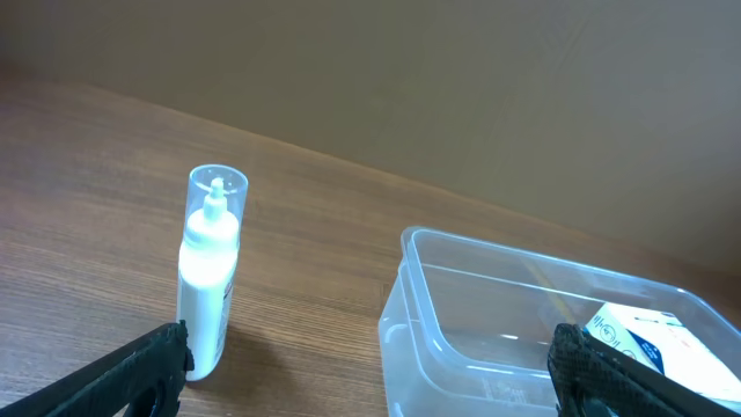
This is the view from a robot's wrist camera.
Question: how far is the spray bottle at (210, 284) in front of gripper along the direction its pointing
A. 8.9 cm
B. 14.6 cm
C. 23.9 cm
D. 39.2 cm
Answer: A

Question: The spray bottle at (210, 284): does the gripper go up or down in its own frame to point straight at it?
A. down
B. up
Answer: A

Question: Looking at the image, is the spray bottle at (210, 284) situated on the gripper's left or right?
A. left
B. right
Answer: A

